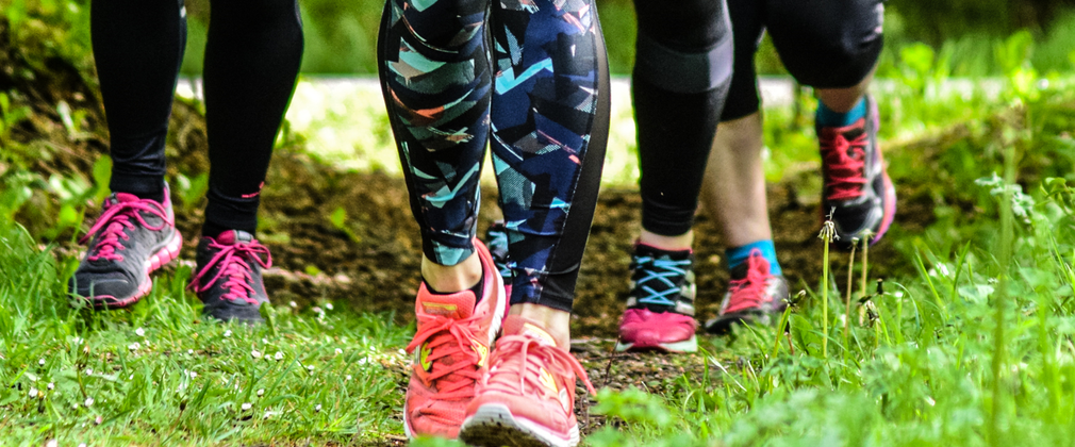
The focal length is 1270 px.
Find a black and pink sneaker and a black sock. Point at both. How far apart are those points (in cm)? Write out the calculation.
Black and pink sneaker: at (856, 180), depth ≈ 175.4 cm
Black sock: at (473, 290), depth ≈ 131.5 cm
Gap across the image ≈ 52.4 cm
Depth gap = 175.4 - 131.5 = 43.9 cm
Total distance = √(gap across the image² + depth gap²) = √(52.4² + 43.9²) = 68.4 cm
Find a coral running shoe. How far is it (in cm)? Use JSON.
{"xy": [450, 352], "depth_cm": 127.5}
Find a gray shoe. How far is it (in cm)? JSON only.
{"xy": [126, 250], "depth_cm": 154.5}
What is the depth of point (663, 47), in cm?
145.0
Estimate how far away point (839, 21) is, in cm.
154.5
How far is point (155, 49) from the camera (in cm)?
156.0
